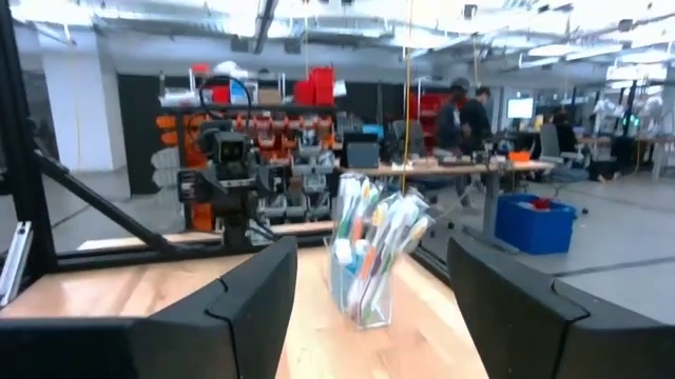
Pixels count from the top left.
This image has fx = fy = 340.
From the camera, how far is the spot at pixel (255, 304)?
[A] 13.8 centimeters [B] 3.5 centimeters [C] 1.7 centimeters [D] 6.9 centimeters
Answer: [D] 6.9 centimeters
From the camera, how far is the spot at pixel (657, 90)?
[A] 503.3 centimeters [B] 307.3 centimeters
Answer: [A] 503.3 centimeters
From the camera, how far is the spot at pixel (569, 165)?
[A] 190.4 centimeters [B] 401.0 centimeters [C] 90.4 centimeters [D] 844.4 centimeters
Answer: [B] 401.0 centimeters
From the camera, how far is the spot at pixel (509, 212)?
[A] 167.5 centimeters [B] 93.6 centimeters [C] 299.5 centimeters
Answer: [C] 299.5 centimeters
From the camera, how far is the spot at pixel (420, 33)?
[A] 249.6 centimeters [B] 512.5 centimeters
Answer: [B] 512.5 centimeters
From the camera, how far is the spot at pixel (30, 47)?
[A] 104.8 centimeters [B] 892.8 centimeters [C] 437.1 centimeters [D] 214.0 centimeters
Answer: [C] 437.1 centimeters
